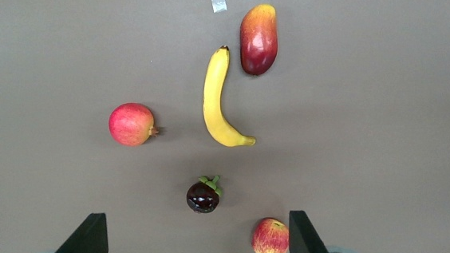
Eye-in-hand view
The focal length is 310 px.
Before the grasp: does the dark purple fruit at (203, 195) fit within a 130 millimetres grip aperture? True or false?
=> True.
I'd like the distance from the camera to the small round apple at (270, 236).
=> About 566 millimetres.
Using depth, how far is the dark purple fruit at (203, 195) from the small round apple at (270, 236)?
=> About 146 millimetres.
